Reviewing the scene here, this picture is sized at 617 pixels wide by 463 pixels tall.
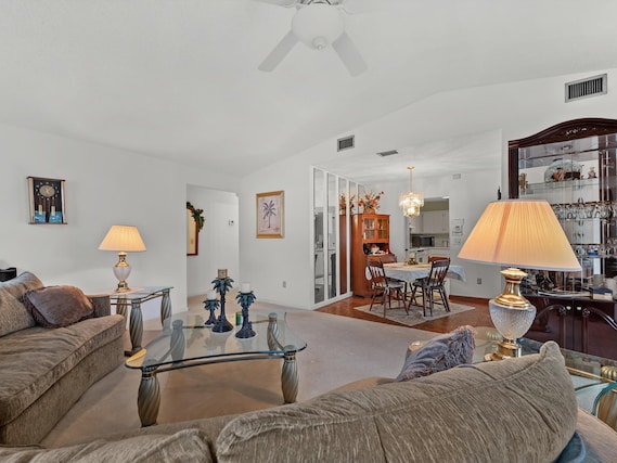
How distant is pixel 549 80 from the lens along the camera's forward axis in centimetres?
279

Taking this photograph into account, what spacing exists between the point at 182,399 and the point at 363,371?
147 cm

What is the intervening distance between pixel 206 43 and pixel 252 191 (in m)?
3.38

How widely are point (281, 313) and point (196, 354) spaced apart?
1.05 m

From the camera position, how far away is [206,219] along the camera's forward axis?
618 centimetres

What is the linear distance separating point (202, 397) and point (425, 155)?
13.9 ft

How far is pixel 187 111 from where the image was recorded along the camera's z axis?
315 cm

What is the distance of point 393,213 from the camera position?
675 centimetres

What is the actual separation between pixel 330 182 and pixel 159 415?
14.3 ft

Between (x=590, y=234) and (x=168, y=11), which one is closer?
(x=168, y=11)

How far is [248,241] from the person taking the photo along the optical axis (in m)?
5.56

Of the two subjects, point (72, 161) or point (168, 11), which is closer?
point (168, 11)

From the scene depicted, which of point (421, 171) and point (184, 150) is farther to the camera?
point (421, 171)

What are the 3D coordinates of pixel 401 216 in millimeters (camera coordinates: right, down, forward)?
(2116, -343, 6656)

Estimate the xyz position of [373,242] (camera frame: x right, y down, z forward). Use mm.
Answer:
(1346, 225, 6073)

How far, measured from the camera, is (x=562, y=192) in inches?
105

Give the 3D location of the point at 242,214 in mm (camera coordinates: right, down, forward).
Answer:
(-1266, -332, 5665)

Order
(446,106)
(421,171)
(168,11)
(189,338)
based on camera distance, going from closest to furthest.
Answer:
(168,11) < (189,338) < (446,106) < (421,171)

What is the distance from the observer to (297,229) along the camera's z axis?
196 inches

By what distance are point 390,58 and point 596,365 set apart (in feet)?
8.64

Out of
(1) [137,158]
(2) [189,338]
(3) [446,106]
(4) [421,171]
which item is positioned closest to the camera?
(2) [189,338]

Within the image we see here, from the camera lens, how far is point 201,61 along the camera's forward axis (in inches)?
95.5

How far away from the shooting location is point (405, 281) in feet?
14.7
